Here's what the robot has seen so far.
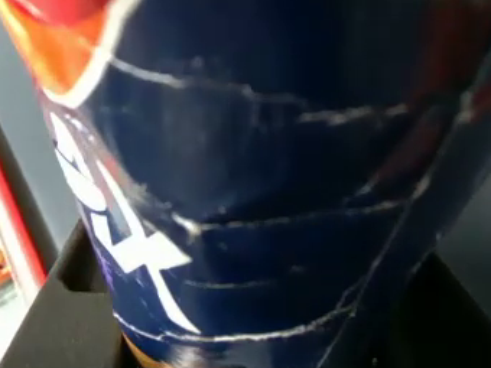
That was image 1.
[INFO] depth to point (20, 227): 227 mm
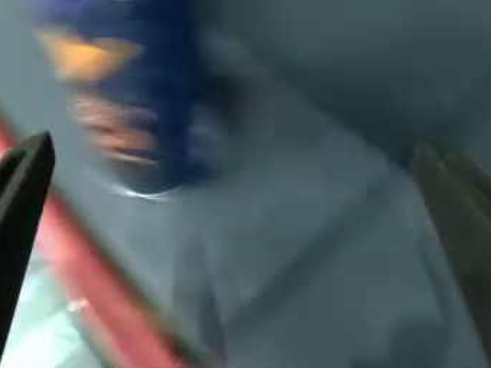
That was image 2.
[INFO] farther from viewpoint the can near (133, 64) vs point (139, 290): point (139, 290)
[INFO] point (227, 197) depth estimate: 238 mm
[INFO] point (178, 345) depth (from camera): 198 mm
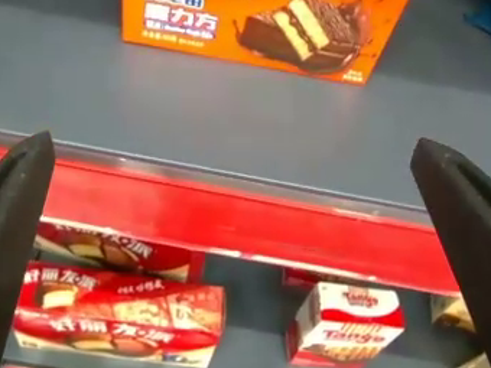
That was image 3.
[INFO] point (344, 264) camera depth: 289 mm
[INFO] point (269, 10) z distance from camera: 303 mm
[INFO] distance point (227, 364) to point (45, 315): 236 mm
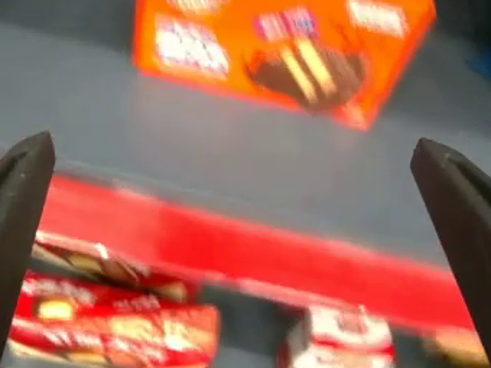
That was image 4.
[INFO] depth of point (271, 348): 659 mm
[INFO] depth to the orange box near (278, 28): 308 mm
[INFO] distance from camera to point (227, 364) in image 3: 606 mm
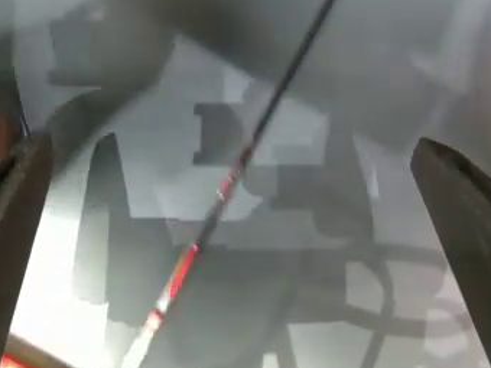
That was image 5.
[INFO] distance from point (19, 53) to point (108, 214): 78 mm
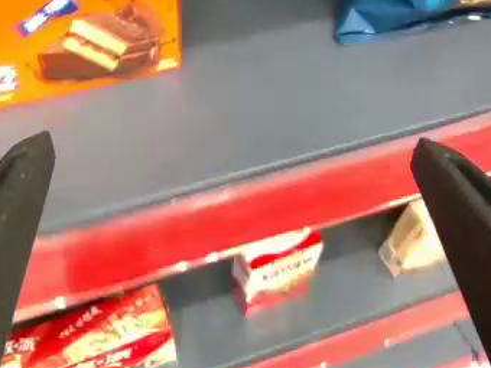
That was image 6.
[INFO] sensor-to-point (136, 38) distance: 305 mm
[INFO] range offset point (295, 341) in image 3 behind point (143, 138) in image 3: 342 mm
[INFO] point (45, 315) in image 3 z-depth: 500 mm
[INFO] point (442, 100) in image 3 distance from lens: 354 mm
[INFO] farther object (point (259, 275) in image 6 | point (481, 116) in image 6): point (259, 275) in image 6
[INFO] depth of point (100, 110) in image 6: 312 mm
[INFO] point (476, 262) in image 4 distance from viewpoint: 101 mm
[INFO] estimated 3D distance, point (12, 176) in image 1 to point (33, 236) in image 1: 42 mm
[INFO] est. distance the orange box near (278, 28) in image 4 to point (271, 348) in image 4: 480 mm
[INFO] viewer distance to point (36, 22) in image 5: 192 mm
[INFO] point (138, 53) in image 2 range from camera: 143 mm
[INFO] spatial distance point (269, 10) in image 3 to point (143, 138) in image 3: 117 mm
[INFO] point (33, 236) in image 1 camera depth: 227 mm
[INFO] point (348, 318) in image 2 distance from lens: 208 mm
